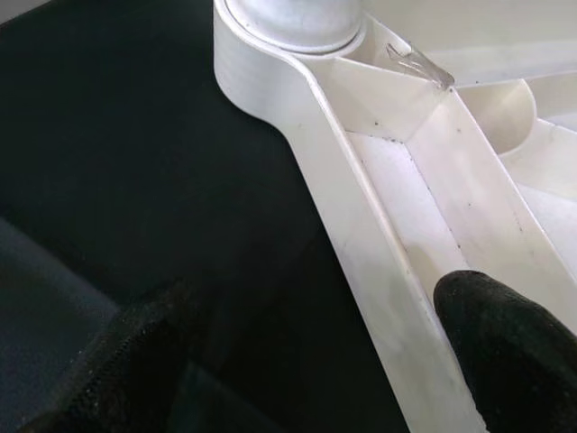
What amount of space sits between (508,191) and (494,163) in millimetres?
12

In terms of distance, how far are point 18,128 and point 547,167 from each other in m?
0.22

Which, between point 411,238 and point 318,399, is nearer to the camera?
point 318,399

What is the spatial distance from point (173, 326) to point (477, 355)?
67mm

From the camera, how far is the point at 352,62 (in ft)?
0.43

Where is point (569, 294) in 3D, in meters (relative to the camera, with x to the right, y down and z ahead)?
(0.091, 0.026, 0.118)

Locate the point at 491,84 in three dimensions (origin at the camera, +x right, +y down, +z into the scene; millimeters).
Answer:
(89, -57, 159)

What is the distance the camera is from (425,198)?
16.5 cm

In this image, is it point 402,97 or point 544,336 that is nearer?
point 544,336

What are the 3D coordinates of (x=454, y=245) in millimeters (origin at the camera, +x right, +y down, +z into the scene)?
(72, 13, 156)

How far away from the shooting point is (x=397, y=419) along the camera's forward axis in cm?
11.4

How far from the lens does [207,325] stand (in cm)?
10.9

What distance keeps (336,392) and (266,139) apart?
98 millimetres

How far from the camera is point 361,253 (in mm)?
113

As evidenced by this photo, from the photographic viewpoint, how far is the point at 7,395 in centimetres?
8.7

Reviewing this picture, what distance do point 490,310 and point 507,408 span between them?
0.061 feet

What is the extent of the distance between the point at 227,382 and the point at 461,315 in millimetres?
64

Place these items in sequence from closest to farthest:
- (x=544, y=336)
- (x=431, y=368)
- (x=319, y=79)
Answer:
(x=544, y=336) → (x=431, y=368) → (x=319, y=79)

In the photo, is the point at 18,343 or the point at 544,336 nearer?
the point at 544,336

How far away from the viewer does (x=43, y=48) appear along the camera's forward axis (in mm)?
139

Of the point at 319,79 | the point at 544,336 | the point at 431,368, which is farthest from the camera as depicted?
the point at 319,79

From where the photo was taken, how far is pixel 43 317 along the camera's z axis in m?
0.10

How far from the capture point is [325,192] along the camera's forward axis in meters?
0.13
